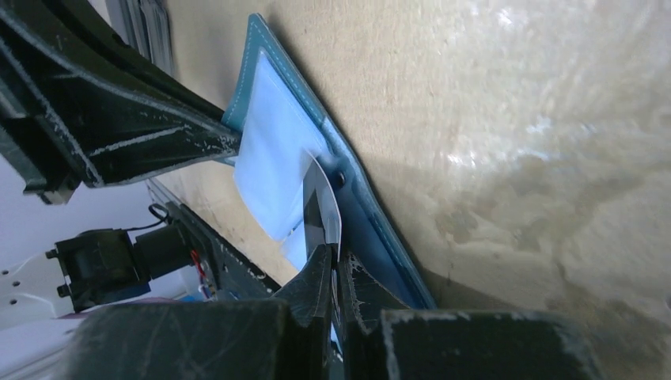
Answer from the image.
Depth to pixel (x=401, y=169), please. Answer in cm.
12.1 cm.

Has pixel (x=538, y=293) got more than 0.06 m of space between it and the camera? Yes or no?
Yes.

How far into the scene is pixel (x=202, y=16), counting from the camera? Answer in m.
0.211 m.

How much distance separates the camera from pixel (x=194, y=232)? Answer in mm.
430 mm.

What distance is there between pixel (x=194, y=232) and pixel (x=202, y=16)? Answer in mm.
287 mm.

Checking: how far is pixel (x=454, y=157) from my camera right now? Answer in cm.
10.2 cm.

